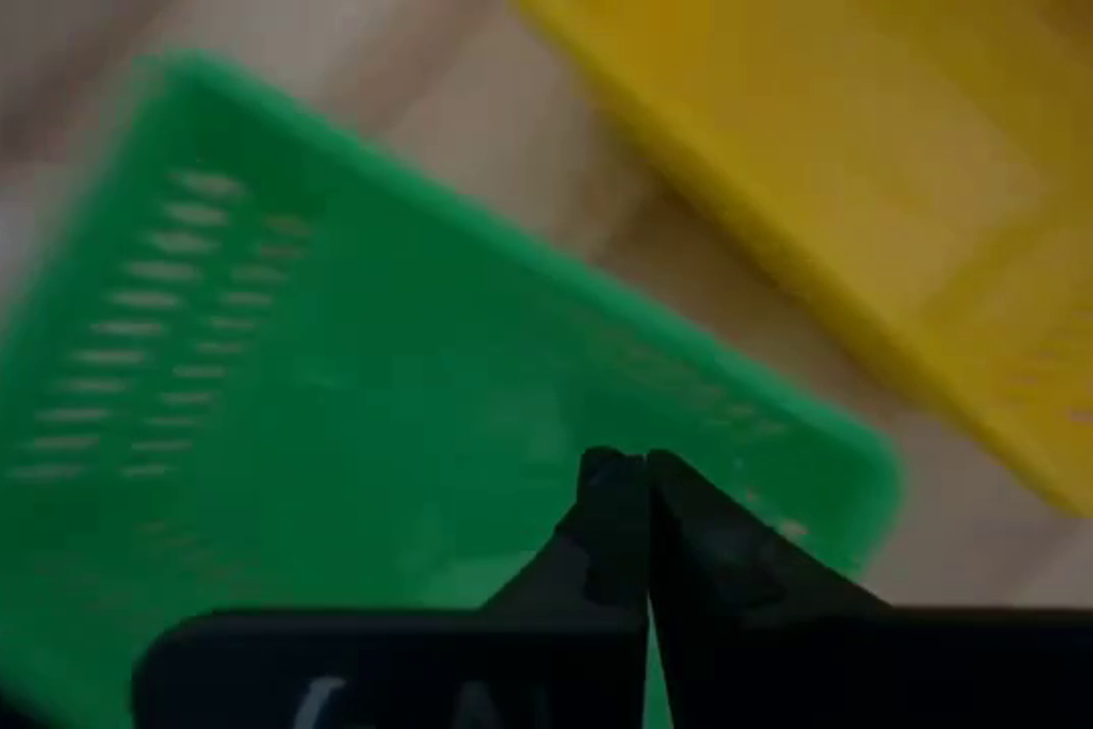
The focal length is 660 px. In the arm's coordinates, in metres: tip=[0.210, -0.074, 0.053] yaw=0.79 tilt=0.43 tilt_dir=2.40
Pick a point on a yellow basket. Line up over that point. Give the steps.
Yellow basket: pixel (909, 185)
Where the gripper would land: (634, 463)
Gap right in the picture ≈ 0.071 m
Gap up in the picture ≈ 0.072 m
Picture right, in the arm's axes = (cos(yaw), sin(yaw)) = (cos(0.79), sin(0.79)) = (0.704, 0.710)
Picture up, in the arm's axes = (-sin(yaw), cos(yaw)) = (-0.710, 0.704)
Move = gap right · picture right + gap up · picture up = 0.071 · (0.704, 0.710) + 0.072 · (-0.710, 0.704) = (-0.001, 0.101) m
Goal = tip + move = (0.210, -0.074) + (-0.001, 0.101) = (0.209, 0.027) m
Length of the move = √((-0.001)² + 0.101²) = 0.101 m
Lined up to begin with (within 0.02 m)? 0.101 ≥ 0.02, so no
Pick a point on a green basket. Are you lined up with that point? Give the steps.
Green basket: pixel (345, 428)
Where the gripper would land: (634, 463)
Gap right in the picture ≈ -0.079 m
Gap up in the picture ≈ 0.010 m
Picture right, in the arm's axes = (cos(yaw), sin(yaw)) = (cos(0.79), sin(0.79)) = (0.704, 0.710)
Picture up, in the arm's axes = (-sin(yaw), cos(yaw)) = (-0.710, 0.704)
Move = gap right · picture right + gap up · picture up = -0.079 · (0.704, 0.710) + 0.010 · (-0.710, 0.704) = (-0.063, -0.049) m
Goal = tip + move = (0.210, -0.074) + (-0.063, -0.049) = (0.147, -0.123) m
Length of the move = √((-0.063)² + (-0.049)²) = 0.080 m
Lined up (within 0.02 m)? 0.080 ≥ 0.02, so no
